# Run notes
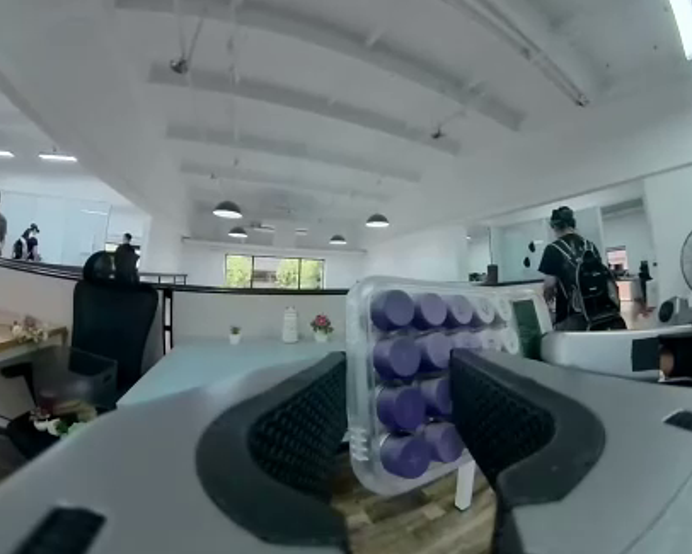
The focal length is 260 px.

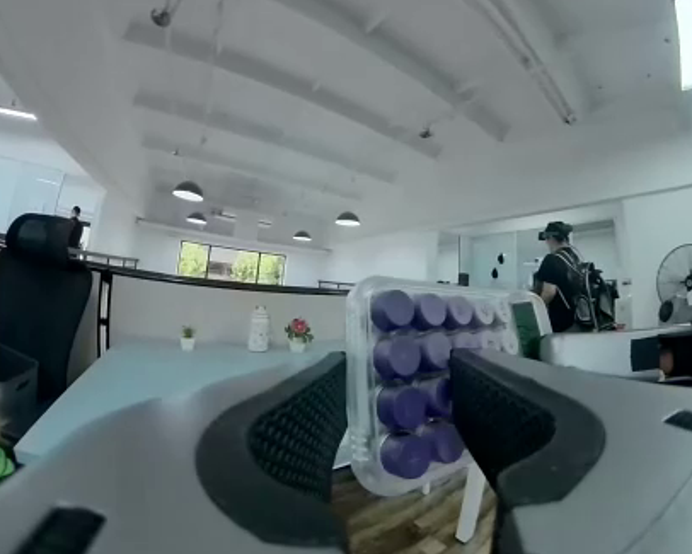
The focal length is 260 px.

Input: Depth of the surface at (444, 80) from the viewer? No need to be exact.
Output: 2.6 meters
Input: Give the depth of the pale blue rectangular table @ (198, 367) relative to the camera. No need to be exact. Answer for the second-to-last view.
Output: 0.9 meters
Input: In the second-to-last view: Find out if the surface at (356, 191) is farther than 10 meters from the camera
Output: no
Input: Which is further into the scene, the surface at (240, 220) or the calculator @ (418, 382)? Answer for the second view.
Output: the surface at (240, 220)
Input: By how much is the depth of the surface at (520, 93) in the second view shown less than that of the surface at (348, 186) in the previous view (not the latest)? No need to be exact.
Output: 3.9 meters
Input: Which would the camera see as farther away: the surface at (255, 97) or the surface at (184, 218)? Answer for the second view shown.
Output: the surface at (184, 218)
